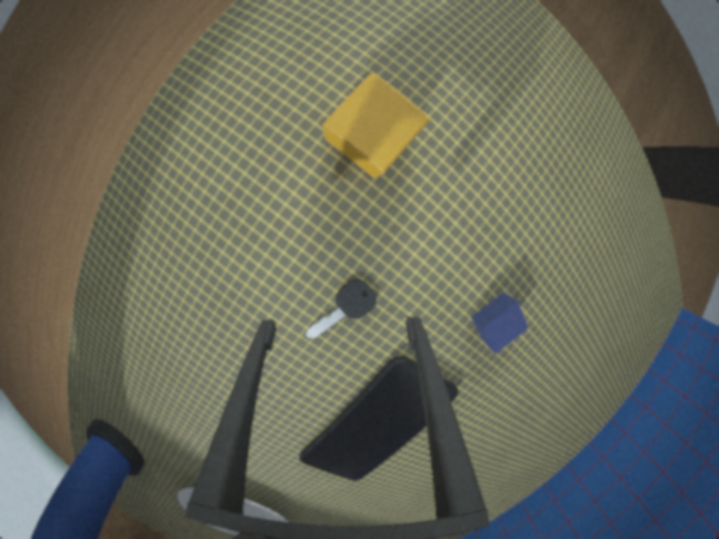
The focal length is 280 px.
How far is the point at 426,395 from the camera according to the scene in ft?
0.305

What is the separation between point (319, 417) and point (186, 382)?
0.384 feet

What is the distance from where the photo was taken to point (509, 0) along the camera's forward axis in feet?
0.417

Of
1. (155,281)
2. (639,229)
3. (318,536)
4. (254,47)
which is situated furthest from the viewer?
(639,229)

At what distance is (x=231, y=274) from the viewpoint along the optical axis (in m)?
0.170

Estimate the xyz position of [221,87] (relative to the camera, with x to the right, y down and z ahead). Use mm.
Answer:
(-89, -117, 137)

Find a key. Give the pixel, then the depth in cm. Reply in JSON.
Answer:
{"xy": [347, 305], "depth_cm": 17.8}

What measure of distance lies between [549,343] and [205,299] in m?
0.287

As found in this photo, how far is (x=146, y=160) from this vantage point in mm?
144

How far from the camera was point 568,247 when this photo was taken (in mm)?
185

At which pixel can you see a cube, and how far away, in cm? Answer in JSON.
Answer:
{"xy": [374, 125], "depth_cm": 11.9}

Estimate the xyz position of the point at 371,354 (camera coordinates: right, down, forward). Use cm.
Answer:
(0.9, 6.1, 19.2)

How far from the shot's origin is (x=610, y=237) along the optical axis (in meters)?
0.187

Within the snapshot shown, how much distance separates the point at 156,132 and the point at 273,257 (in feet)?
0.411

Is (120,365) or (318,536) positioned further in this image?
(120,365)

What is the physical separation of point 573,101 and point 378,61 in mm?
167

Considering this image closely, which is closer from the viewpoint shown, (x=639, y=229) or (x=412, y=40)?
(x=412, y=40)

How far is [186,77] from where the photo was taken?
5.18 inches

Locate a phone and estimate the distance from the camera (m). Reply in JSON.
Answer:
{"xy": [372, 423], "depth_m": 0.201}

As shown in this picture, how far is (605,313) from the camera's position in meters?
0.209

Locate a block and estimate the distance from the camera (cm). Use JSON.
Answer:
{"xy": [500, 322], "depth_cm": 17.3}
